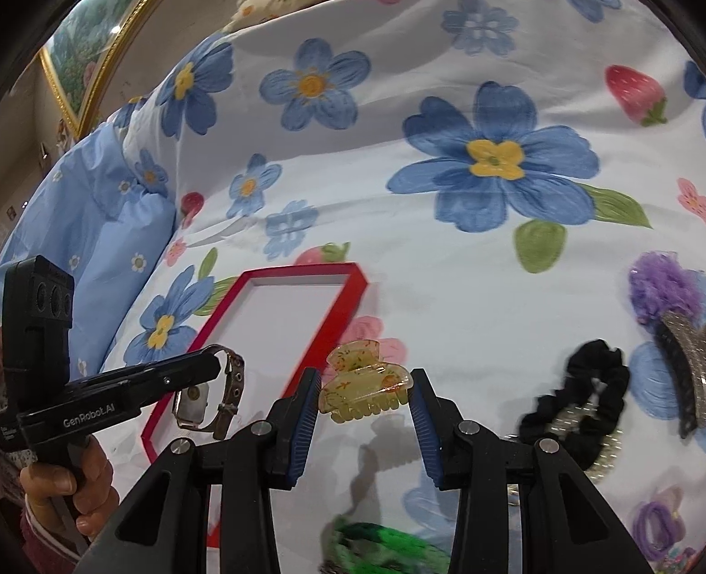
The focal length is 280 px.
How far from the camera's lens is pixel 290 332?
0.932 ft

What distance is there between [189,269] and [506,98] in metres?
0.633

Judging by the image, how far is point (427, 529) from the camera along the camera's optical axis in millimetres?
115

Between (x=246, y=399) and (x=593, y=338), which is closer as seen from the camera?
(x=593, y=338)

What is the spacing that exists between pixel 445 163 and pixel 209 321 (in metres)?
0.382

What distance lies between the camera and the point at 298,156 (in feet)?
1.457

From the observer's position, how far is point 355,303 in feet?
0.847

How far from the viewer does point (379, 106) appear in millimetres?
351

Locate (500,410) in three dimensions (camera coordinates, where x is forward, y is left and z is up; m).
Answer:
(0.147, -0.094, -0.078)

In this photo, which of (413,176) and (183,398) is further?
(413,176)

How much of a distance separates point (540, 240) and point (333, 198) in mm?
281

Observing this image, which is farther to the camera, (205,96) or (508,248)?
(205,96)

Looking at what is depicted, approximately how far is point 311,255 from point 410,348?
0.615 ft

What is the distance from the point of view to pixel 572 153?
0.243m

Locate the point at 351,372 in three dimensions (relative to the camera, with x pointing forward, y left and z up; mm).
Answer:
(116, 1, -37)

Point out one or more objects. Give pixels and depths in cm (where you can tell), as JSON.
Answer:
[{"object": "black scrunchie", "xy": [578, 400], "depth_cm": 10.9}, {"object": "glittery hair clip", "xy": [692, 368]}, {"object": "box", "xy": [343, 309], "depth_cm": 24.5}, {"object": "purple scrunchie", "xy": [662, 291]}, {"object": "blue pillow", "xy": [84, 219]}, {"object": "floral bedsheet", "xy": [447, 273], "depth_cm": 23.4}]

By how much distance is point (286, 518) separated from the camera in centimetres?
14.7

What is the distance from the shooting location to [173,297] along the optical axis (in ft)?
1.535
